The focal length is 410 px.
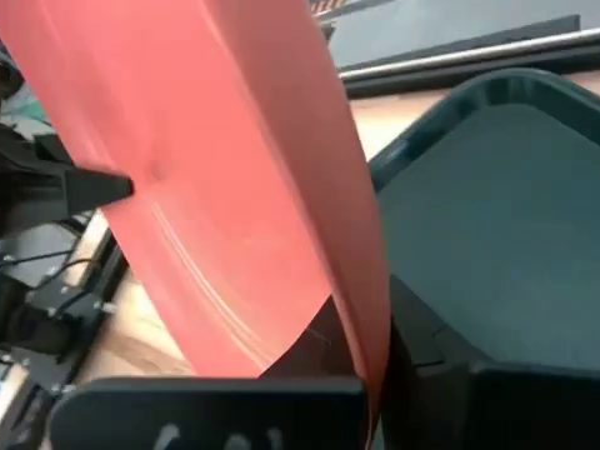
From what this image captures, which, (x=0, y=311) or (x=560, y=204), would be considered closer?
(x=560, y=204)

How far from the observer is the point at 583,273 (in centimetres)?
25.9

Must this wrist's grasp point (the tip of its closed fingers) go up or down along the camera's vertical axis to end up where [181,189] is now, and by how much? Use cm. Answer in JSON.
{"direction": "up", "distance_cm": 3.7}

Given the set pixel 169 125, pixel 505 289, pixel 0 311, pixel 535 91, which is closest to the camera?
pixel 169 125

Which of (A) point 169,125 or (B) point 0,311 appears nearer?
(A) point 169,125

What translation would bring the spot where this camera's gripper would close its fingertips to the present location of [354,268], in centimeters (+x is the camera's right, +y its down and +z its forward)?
(-0.5, -1.2, -4.1)

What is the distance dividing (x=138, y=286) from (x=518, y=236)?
1.500 ft

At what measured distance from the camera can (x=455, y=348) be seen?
0.216 ft

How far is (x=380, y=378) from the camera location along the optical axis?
0.07 meters

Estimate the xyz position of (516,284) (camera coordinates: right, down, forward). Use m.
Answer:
(0.154, 0.042, 0.279)

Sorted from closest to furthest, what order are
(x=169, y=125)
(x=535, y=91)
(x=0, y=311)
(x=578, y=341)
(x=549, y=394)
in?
(x=549, y=394), (x=169, y=125), (x=578, y=341), (x=535, y=91), (x=0, y=311)

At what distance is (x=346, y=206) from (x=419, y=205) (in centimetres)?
30.0

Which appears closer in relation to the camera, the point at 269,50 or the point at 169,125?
the point at 269,50

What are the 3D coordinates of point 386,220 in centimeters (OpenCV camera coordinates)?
(7.9, -0.4, 36.5)

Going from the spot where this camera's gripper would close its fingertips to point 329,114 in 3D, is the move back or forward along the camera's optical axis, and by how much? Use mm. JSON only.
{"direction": "back", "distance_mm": 38}

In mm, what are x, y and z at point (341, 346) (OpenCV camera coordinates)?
(7, 21, 68)

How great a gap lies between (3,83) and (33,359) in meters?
0.45

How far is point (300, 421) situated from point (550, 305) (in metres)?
0.28

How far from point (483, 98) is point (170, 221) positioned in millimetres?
292

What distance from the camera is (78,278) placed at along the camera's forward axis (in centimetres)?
61.6

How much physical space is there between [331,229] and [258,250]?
0.11 m

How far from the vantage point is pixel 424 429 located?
56 mm

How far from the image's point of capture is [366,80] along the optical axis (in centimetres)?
45.1

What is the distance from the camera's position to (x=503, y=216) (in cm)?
30.7

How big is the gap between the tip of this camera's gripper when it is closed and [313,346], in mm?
43

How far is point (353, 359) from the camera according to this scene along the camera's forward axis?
6.5 centimetres

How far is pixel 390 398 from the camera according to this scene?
0.07m
